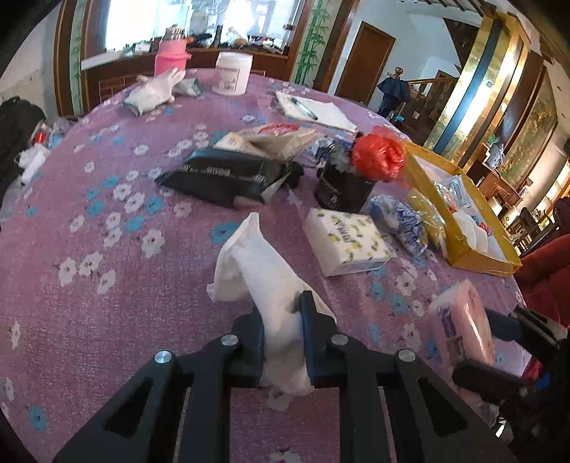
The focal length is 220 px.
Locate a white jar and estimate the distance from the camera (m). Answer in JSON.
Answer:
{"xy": [233, 73], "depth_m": 0.382}

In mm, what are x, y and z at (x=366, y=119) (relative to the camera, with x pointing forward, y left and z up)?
(568, -255, 374)

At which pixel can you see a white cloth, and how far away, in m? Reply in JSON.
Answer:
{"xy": [257, 264], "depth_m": 0.114}

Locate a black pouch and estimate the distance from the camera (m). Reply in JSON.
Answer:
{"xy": [228, 176], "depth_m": 0.187}

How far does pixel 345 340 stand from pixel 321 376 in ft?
0.063

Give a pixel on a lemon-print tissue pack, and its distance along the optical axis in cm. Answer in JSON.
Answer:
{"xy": [347, 242], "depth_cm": 16.3}

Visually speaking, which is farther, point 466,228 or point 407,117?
point 407,117

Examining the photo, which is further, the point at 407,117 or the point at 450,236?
the point at 407,117

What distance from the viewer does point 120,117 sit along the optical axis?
273 mm

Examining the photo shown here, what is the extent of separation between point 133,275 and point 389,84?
11.179 ft

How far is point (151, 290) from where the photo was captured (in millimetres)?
134

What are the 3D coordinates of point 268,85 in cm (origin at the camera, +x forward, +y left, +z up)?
(52.0, 4.6, 45.1)

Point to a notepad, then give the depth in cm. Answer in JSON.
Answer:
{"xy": [314, 110], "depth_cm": 46.1}

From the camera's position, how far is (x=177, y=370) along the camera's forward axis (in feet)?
0.205

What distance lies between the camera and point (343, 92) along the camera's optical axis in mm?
3934

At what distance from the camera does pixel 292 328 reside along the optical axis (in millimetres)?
94

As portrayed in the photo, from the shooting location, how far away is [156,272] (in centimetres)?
14.3

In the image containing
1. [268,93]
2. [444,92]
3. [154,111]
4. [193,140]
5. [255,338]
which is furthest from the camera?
[444,92]

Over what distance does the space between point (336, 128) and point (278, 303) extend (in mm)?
440

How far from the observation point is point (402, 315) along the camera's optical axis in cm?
16.9

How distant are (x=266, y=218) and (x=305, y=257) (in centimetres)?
5.2

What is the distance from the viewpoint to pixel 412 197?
0.836ft

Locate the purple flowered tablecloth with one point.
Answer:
(89,221)
